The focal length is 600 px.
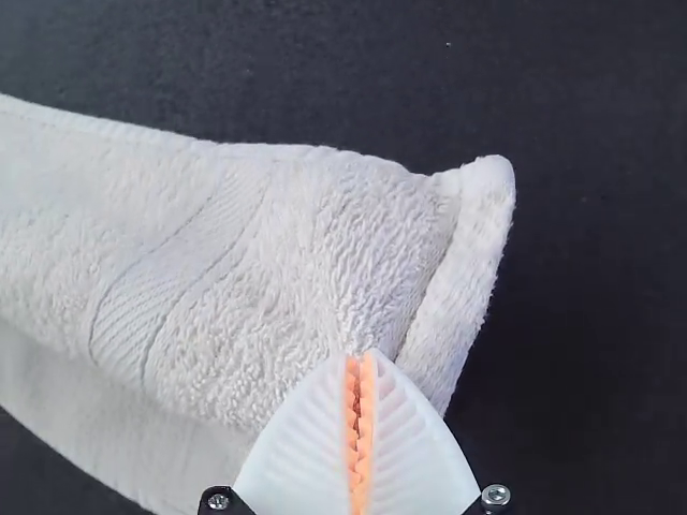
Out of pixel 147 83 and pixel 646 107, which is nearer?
pixel 646 107

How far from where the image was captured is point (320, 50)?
23.0cm

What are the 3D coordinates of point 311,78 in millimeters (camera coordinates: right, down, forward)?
(-16, -78, 229)

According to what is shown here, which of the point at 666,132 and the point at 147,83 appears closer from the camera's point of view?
the point at 666,132

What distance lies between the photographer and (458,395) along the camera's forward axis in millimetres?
197

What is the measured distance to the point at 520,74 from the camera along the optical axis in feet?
0.670

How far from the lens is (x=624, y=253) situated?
0.605 ft

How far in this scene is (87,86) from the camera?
0.892ft

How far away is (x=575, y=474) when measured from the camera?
17.9 cm

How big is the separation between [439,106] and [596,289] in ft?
0.289

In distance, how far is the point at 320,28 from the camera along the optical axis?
232 millimetres

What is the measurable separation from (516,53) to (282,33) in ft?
0.329

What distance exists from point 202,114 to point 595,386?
19.2 cm

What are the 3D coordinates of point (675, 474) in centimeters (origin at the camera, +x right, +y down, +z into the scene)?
(11.5, 7.3, 16.7)

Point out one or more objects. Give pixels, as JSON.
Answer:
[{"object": "towel", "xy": [248, 246]}]

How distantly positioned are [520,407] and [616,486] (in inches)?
1.90

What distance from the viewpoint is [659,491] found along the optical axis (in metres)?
0.168
